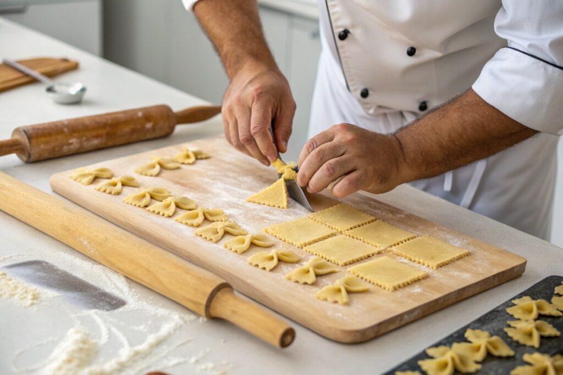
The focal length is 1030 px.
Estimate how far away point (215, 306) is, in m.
1.062
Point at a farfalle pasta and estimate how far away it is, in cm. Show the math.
Position in the image: (483, 346)
Edge pixels: (458, 343), (513, 351)
Size in the image = √((513 − 458)² + (351 − 343)²) = 56 px
Physical size ≈ 5.7 cm
Depth = focal length × physical size / size in the image = 1030 × 5.7 / 56 = 104.8 cm
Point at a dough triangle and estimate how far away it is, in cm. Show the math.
Position in the image: (272, 195)
Edge pixels: (247, 201), (286, 191)
Size in the image = √((286 − 247)² + (201 − 191)²) = 40 px
Physical size ≈ 5.3 cm
Depth = focal length × physical size / size in the image = 1030 × 5.3 / 40 = 136.5 cm
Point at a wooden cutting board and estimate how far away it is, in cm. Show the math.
Position in the image: (274, 287)
Edge pixels: (54, 177), (517, 274)
Size in the image = √((517 − 54)² + (274 − 177)²) = 473 px
Physical size ≈ 55.2 cm
Depth = focal length × physical size / size in the image = 1030 × 55.2 / 473 = 120.2 cm
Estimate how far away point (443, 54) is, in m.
1.402
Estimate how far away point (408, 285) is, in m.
1.138
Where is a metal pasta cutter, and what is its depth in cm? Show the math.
Position in the image: (292, 183)
Edge pixels: (270, 127), (311, 211)
Size in the image = √((311 − 270)² + (211 − 127)²) = 93 px
Physical size ≈ 12.2 cm
Depth = focal length × physical size / size in the image = 1030 × 12.2 / 93 = 135.1 cm
